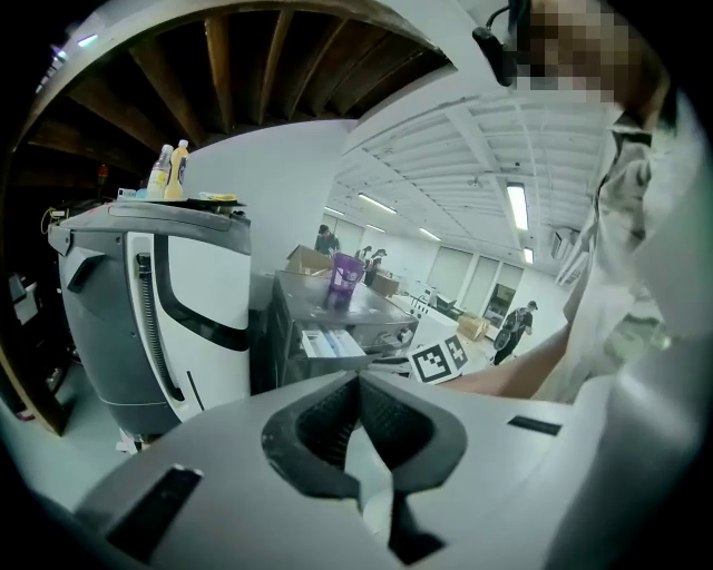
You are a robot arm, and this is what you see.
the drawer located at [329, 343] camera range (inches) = 19.5
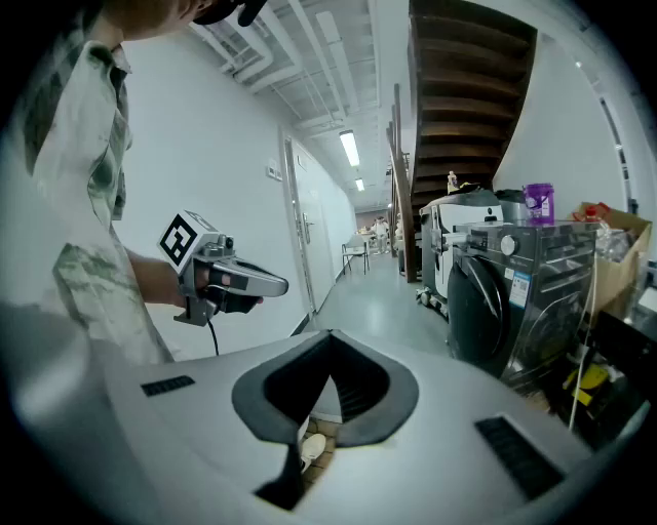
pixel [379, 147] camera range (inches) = 104.8
